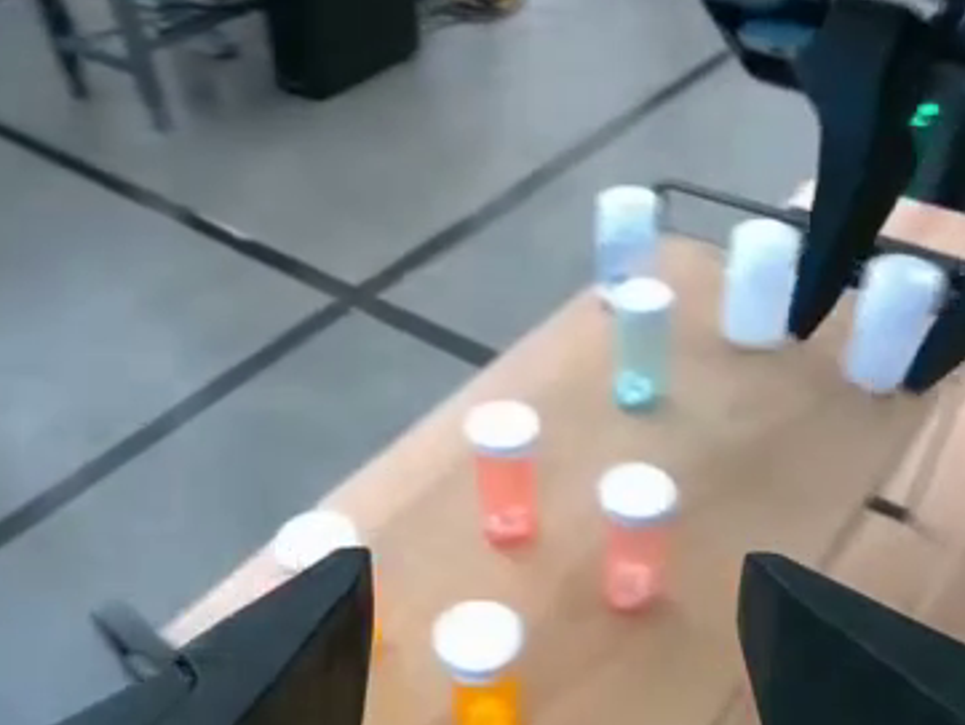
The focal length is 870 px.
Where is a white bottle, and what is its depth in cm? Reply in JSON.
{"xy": [765, 244], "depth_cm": 43.1}
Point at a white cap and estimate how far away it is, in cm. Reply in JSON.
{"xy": [474, 635], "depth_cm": 27.0}
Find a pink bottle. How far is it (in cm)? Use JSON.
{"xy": [634, 490], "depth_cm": 31.1}
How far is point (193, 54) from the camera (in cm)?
375.5
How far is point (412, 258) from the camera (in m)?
2.489
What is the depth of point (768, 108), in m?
3.056
